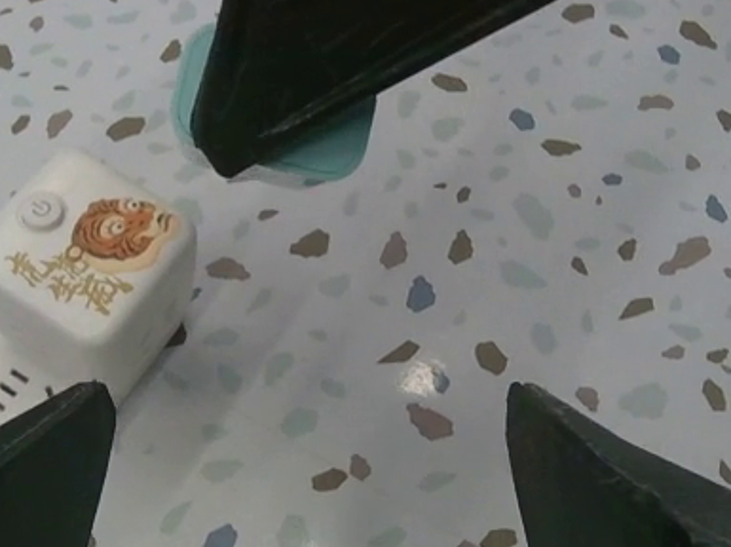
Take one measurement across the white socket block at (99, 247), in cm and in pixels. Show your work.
True size ≈ 6.9 cm
Edge pixels: (25, 350), (142, 188)
Size in pixels = √((142 - 25)² + (350 - 188)²) = 200 px
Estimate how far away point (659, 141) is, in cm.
37.6
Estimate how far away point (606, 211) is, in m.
0.353
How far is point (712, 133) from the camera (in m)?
0.378
